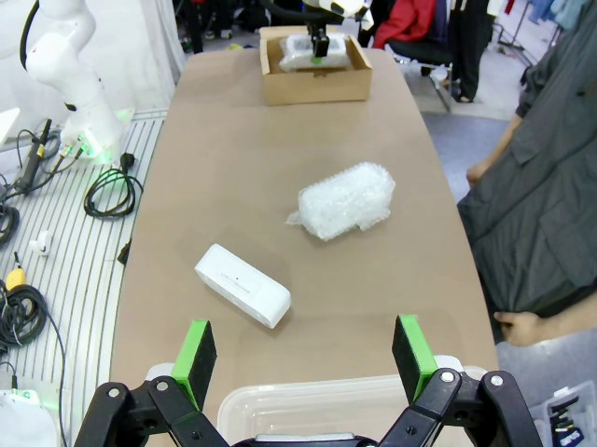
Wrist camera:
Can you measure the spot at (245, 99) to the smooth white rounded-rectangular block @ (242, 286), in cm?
Around 50.3cm.
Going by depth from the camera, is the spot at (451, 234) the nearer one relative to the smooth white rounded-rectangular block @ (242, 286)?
No.
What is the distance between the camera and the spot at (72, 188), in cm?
Around 78.0cm.
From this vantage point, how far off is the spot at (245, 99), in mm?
Around 758mm.
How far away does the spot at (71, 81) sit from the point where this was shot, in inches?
Around 24.6in.
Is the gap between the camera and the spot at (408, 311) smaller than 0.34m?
No.
